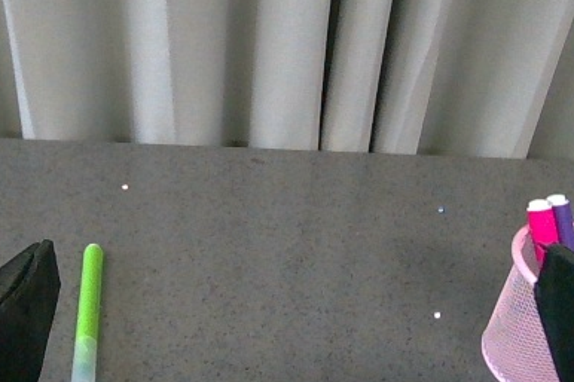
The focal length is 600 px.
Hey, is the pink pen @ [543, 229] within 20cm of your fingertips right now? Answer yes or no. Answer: no
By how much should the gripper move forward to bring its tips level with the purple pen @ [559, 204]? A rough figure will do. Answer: 23cm
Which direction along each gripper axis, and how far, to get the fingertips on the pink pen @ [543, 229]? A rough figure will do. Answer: right by 19cm, down by 17cm and forward by 22cm
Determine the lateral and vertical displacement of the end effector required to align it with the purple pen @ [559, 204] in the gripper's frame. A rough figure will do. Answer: right by 20cm and down by 15cm
